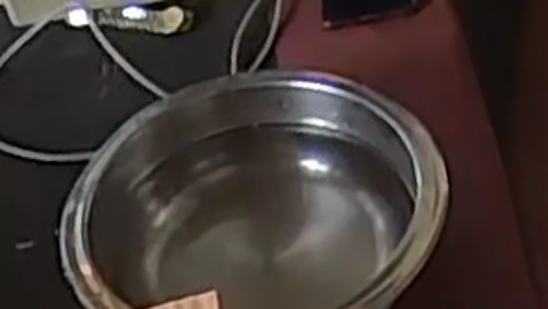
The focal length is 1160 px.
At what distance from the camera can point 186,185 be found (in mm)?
768

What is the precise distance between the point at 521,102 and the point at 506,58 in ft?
0.158

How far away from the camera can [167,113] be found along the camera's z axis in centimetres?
76.7

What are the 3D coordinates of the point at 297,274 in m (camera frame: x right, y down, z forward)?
(0.015, 0.077, 0.746)

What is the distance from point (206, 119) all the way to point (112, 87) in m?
0.155

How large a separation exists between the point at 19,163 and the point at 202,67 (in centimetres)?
17.5

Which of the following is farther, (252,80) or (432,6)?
(432,6)

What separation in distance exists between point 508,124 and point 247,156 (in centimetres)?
40.5

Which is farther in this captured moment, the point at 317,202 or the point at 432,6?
the point at 432,6

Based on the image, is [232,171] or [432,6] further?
[432,6]

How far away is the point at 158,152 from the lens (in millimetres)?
770

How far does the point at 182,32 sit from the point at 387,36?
0.548 feet

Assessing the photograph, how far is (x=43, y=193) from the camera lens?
83.4 cm

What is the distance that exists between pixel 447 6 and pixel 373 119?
0.190 meters

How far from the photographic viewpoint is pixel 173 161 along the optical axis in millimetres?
777

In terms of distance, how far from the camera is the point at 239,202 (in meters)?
0.776

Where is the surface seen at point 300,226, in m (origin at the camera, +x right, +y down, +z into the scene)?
(0.018, 0.049, 0.789)

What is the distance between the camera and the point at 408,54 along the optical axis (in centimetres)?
90.5

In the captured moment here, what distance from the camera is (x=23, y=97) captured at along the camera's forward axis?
917 mm

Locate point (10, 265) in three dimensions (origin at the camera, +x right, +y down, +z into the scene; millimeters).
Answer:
(-177, 74, 800)

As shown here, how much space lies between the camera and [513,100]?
1.119 meters
